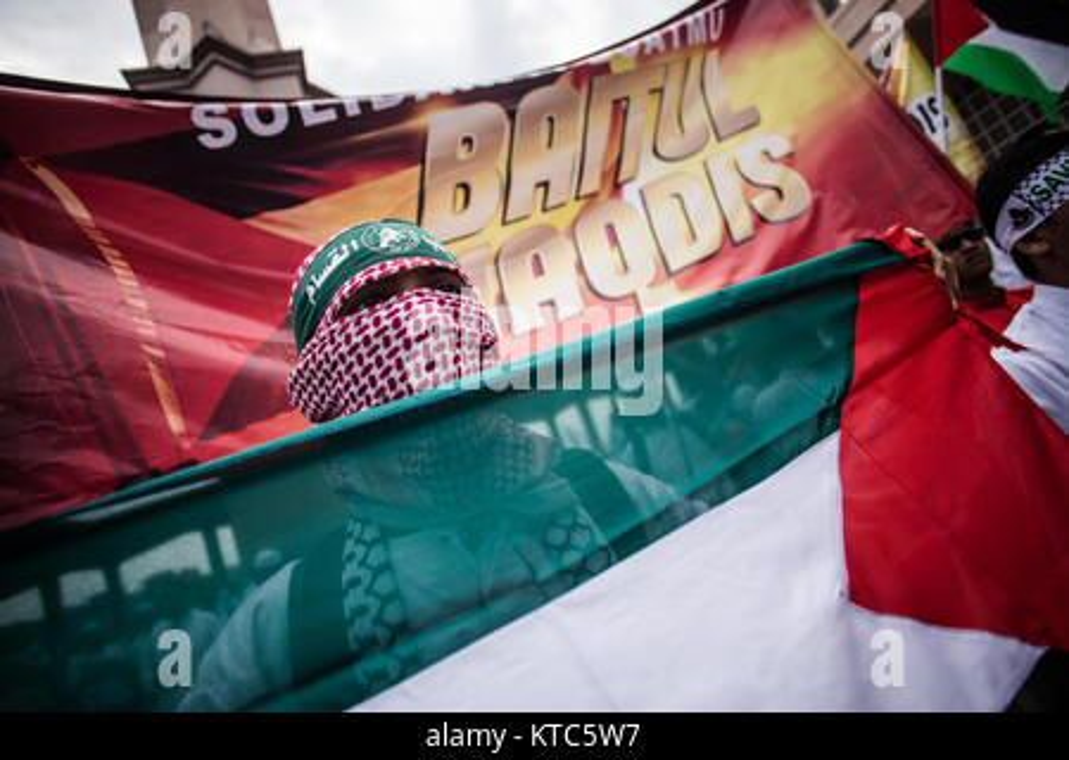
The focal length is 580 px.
Query: Would the man wearing keffiyeh at (x=412, y=490) go between two walls 300mm apart?
Result: Nope.
Query: Could you figure out which of the checkered keffiyeh at (x=390, y=345) and the man wearing keffiyeh at (x=412, y=490) is farther away?
Result: The checkered keffiyeh.
Query: I need the actual distance from the checkered keffiyeh at (x=390, y=345) to the man wearing keffiyeh at (x=412, y=490), not the on-screen one. A rough figure will do.
Result: 183mm.
